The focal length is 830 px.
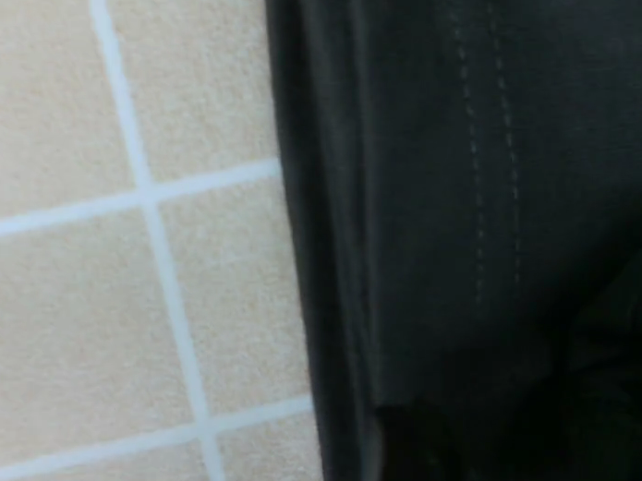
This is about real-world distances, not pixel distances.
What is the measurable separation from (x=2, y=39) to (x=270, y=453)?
0.094m

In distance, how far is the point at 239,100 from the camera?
0.153m

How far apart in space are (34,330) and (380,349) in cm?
6.6

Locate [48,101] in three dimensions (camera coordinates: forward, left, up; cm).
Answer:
(14.9, 5.0, 2.5)

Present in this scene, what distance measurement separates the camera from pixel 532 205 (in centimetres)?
13.8

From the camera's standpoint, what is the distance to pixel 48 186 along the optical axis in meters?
0.151

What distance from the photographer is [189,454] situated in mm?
163

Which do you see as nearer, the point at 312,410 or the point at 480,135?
the point at 480,135

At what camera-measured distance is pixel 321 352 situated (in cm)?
15.7

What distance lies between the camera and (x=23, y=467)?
0.521 ft

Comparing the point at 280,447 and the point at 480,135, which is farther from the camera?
the point at 280,447

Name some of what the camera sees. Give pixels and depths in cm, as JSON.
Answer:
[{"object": "stitched hem", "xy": [488, 150], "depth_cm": 13.7}]

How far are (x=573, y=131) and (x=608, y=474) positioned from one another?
5.3 centimetres

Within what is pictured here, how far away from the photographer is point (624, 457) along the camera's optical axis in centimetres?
12.7

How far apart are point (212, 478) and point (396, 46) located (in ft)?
0.295

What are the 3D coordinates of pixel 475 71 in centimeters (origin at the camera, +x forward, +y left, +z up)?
(13.6, -2.4, 2.7)

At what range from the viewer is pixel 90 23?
0.148 m
